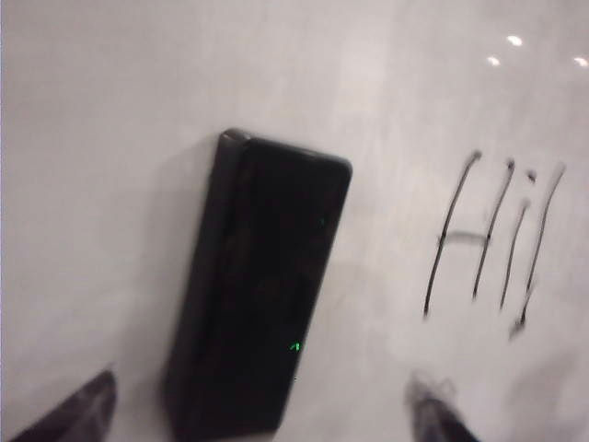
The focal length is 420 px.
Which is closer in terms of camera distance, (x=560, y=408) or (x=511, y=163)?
(x=511, y=163)

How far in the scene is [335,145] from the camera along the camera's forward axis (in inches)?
7.07

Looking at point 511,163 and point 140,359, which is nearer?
point 140,359

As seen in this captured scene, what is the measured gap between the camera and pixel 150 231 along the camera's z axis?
0.15 metres

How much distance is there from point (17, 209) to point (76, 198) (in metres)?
0.02

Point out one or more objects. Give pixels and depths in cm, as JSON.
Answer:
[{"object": "black whiteboard eraser", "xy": [258, 285], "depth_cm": 15.2}, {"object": "glossy whiteboard", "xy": [120, 83], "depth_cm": 13.5}]

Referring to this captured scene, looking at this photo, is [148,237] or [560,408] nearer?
[148,237]

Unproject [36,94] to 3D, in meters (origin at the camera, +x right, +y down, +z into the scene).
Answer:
(-0.080, -0.038, 0.126)

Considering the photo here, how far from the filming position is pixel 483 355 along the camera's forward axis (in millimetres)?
281

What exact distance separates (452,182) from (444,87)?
0.161ft

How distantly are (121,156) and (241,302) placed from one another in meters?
0.07

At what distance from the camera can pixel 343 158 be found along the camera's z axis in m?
0.18

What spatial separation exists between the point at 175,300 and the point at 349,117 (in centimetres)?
10.4

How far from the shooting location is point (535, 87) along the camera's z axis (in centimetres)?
22.8

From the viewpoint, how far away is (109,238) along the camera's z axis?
0.485 ft

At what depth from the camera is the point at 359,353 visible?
8.86 inches

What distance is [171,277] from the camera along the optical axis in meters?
0.16

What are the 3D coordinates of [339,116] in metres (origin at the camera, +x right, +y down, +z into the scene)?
(0.016, -0.045, 0.176)
